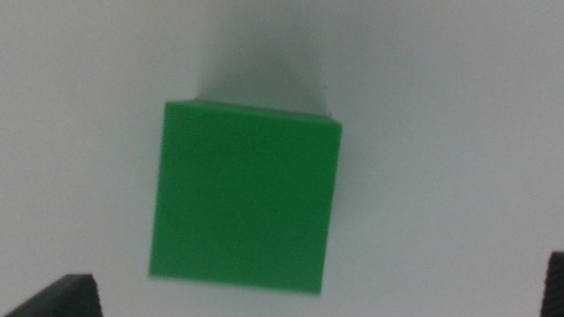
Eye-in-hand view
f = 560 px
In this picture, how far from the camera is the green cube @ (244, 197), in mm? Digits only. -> 156
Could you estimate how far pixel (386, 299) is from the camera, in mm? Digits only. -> 213
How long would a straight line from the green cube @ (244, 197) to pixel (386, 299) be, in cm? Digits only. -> 8.7
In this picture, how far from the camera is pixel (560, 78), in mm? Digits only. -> 202
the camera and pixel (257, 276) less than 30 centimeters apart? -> Yes
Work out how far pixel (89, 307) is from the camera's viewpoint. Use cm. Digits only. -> 11.5
